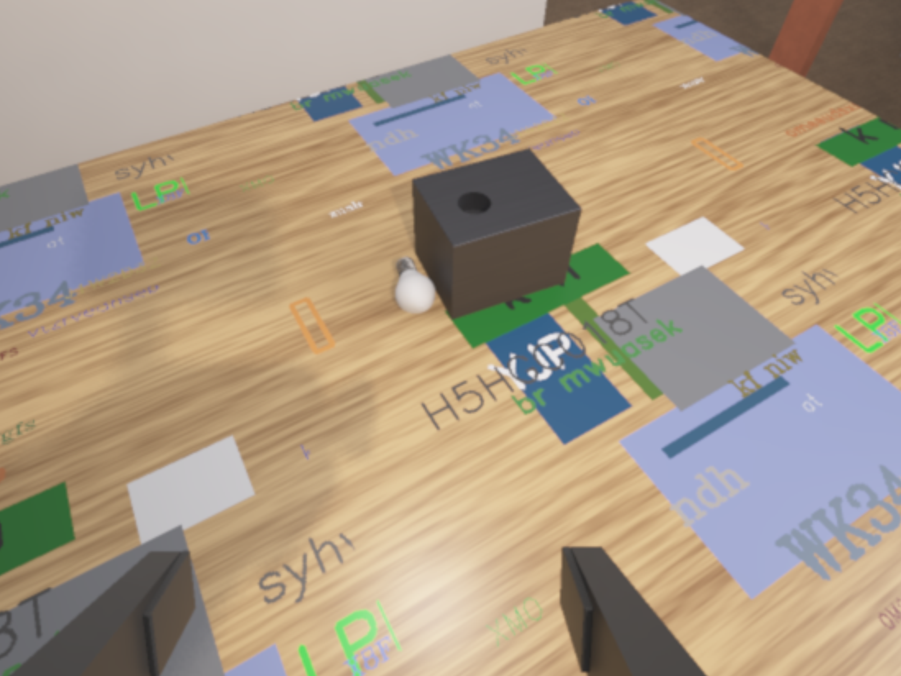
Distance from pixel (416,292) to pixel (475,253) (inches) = 2.1
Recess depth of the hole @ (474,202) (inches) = 0.6
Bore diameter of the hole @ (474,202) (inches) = 0.9
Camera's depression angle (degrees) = 53
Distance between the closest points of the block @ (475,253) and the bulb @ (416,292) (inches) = 0.2
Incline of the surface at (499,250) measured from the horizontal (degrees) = 90
